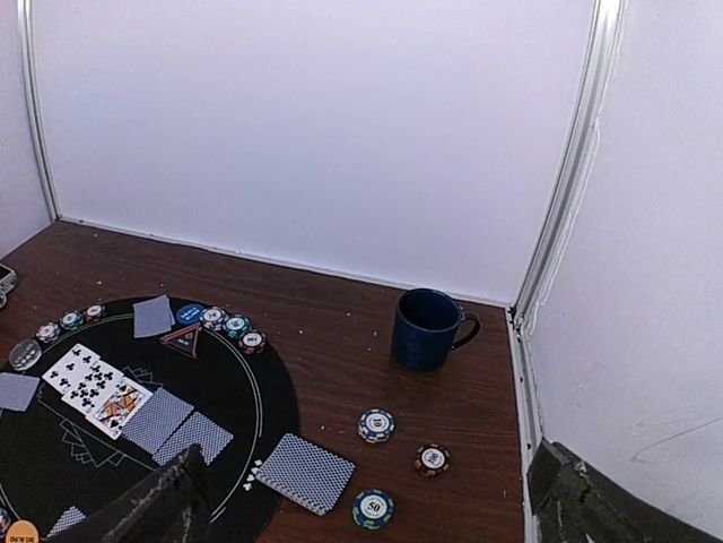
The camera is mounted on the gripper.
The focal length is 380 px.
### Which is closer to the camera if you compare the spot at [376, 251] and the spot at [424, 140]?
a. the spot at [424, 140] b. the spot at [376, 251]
a. the spot at [424, 140]

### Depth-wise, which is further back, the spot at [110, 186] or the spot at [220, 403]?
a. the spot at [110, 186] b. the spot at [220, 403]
a. the spot at [110, 186]

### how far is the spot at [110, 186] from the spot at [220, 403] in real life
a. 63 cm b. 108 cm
a. 63 cm

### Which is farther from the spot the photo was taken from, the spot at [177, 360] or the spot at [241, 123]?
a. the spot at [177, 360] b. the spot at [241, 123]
b. the spot at [241, 123]

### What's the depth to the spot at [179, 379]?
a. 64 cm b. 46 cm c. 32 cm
b. 46 cm

